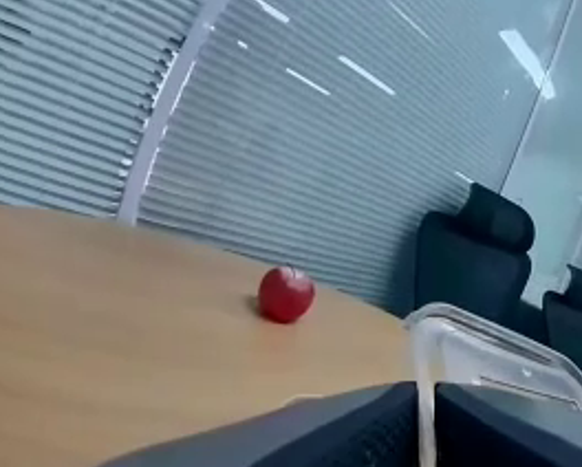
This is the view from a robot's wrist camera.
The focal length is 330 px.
Depth to the spot at pixel <307, 221>, please. (in centimeters) Format: JSON
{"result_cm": 89.2}
How far does the spot at pixel <378, 291> lie from the point of view of this shot? (in centimeters) Format: JSON
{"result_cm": 106.1}
Which has the lower depth value, the spot at pixel <162, 371> or the spot at pixel <303, 51>? Format: JSON
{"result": "spot at pixel <162, 371>"}
